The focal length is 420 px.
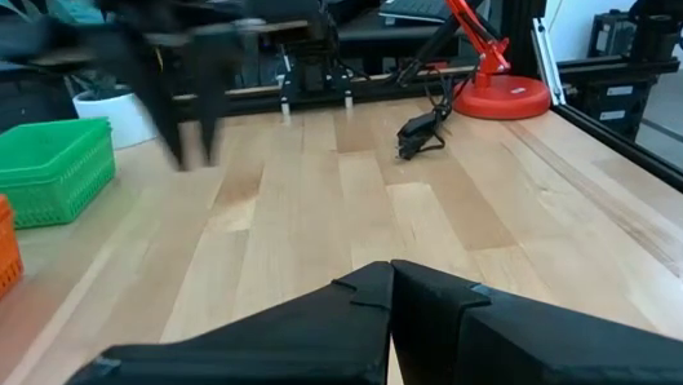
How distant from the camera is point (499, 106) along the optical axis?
0.645m

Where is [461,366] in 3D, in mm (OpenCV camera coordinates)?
(18, 27, 62)

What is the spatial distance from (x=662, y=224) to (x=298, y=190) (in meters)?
0.373

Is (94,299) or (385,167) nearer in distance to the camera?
(94,299)

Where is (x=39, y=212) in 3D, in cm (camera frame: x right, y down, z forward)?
(-32.4, 2.2, 45.1)

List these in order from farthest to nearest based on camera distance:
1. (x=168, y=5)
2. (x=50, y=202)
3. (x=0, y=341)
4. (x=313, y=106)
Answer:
(x=313, y=106)
(x=50, y=202)
(x=0, y=341)
(x=168, y=5)

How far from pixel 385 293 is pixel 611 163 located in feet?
1.792

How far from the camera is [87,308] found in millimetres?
332

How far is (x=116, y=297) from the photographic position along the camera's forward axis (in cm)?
34.1

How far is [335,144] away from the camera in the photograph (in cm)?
62.3

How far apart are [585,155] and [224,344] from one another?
1.929 feet

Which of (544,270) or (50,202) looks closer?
(544,270)

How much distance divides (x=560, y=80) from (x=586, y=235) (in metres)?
0.435

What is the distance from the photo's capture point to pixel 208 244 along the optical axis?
40.4cm

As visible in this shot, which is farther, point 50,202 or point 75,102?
point 75,102

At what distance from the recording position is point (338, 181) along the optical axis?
1.676 feet

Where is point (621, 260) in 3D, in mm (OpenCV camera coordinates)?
(236, 57, 341)

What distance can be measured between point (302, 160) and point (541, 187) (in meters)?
0.302

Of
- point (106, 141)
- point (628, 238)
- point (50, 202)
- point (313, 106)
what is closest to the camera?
point (628, 238)

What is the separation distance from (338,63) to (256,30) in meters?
0.500

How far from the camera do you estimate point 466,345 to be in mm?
61

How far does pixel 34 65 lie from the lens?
0.253m

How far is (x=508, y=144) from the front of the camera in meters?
0.579
